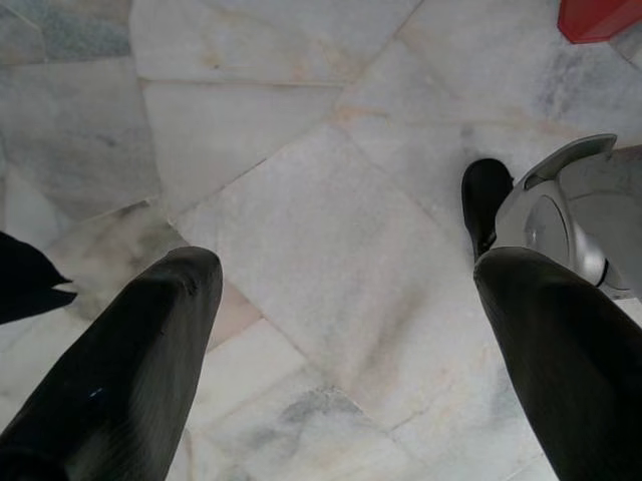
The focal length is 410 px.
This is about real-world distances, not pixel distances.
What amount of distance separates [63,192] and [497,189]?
718mm

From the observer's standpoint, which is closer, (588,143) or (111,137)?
(588,143)

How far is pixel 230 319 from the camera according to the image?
27.45 inches

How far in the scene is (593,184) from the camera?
0.224 m

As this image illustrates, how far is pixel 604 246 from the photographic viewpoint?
21.1 cm

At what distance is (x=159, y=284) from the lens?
74 millimetres

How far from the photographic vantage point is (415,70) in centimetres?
57.2

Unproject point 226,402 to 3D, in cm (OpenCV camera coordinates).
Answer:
(-17.6, 29.5, 73.1)

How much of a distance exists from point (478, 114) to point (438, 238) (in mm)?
185

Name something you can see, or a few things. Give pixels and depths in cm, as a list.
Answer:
- marble floor (301, 201): 63.6 cm

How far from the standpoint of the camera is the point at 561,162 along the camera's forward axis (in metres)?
0.264

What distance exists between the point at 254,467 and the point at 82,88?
2.396 feet

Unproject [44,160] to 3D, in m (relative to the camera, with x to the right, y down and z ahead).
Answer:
(-0.495, -0.138, 0.717)

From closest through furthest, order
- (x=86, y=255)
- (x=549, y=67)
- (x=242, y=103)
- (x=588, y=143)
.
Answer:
(x=588, y=143)
(x=549, y=67)
(x=242, y=103)
(x=86, y=255)

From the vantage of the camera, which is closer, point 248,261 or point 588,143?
point 588,143

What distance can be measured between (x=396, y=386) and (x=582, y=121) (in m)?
0.477

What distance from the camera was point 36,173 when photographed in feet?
2.382

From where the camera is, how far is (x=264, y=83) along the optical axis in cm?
61.2
